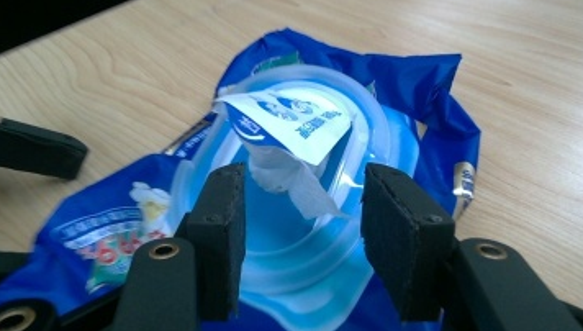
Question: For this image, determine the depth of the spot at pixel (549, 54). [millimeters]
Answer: 257 millimeters

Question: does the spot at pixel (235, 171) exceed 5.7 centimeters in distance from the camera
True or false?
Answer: true

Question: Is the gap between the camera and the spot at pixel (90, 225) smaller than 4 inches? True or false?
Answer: false

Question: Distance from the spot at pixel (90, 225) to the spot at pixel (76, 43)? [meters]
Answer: 0.222 meters

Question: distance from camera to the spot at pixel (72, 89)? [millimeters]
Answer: 241 millimeters

